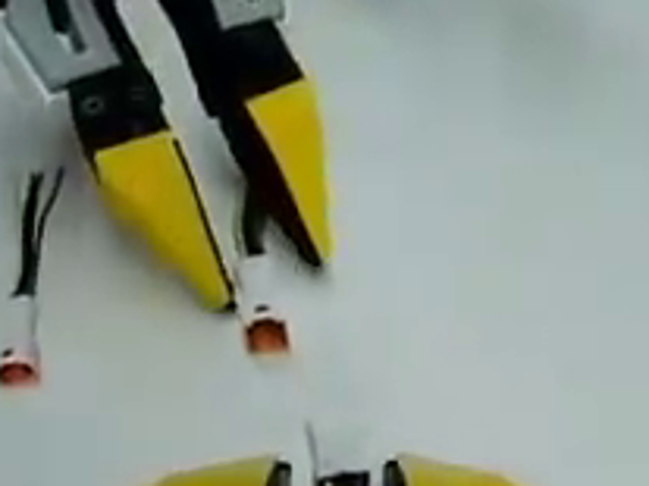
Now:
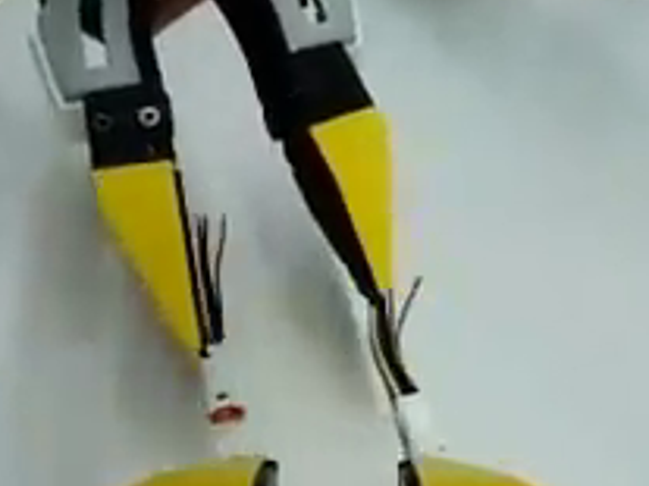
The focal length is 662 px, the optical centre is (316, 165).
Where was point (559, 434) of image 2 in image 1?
[433, 387]
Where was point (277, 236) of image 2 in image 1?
hidden
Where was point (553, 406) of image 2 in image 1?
[427, 353]
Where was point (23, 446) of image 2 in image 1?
out of view
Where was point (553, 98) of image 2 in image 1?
[456, 31]
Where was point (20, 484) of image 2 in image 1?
out of view
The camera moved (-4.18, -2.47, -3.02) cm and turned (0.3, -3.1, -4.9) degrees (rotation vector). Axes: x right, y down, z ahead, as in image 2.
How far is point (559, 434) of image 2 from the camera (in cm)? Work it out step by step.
Same point in image 1: (433, 387)
Lens distortion: too large to triangulate
Depth by eye ≈ 17.6 cm
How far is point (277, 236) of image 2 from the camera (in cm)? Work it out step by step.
Same point in image 1: hidden, so can't triangulate
Depth by eye ≈ 25.7 cm
